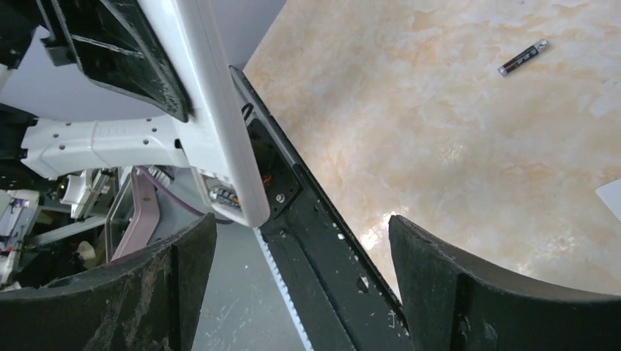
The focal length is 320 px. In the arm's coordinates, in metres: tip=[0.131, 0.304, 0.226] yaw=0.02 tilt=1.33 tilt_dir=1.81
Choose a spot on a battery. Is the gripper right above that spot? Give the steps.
Battery: pixel (537, 47)
Going straight down, the gripper lands at: (456, 262)
Offset right in the image ≈ 0.109 m
Offset up in the image ≈ 0.182 m
Image right, in the arm's axes = (cos(yaw), sin(yaw)) = (cos(0.02), sin(0.02)) = (1.000, 0.020)
Image up, in the arm's axes = (-sin(yaw), cos(yaw)) = (-0.020, 1.000)
Move = offset right * image right + offset up * image up = 0.109 * (1.000, 0.020) + 0.182 * (-0.020, 1.000) = (0.105, 0.184) m
New position = tip + move = (0.131, 0.304) + (0.105, 0.184) = (0.236, 0.488) m
Length of the move = sqrt(0.105^2 + 0.184^2) = 0.212 m
Lined up (within 0.02 m)? 0.212 >= 0.02, so no
